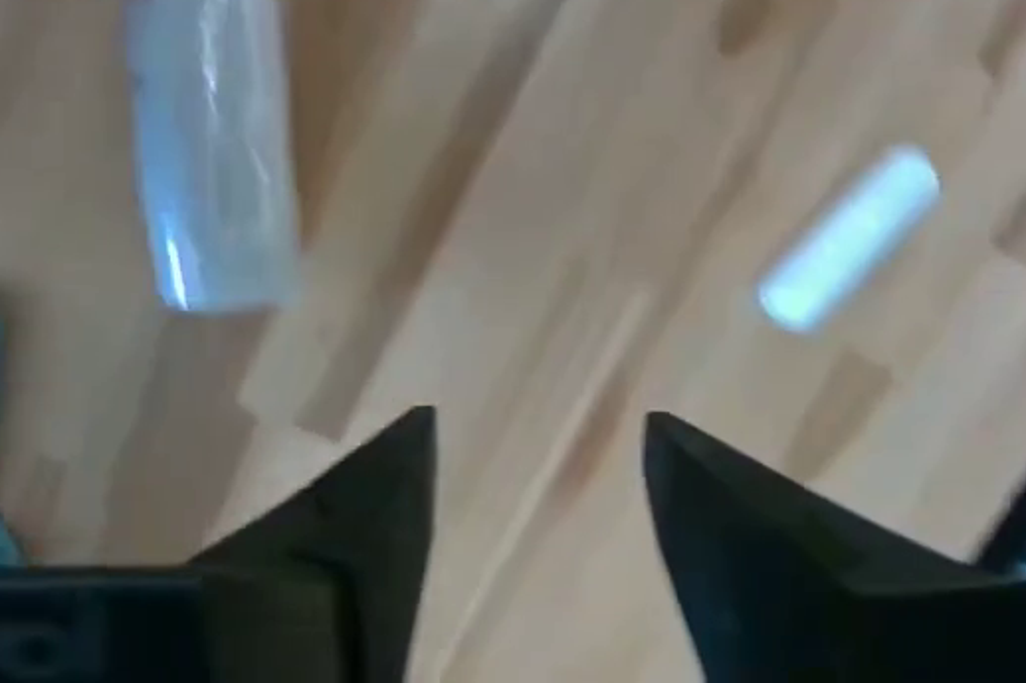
Q1. Before I go further, how long is the small white tube?
A1. 9.1 cm

Q2. Quick check: width of the small white tube?
A2. 3.2 cm

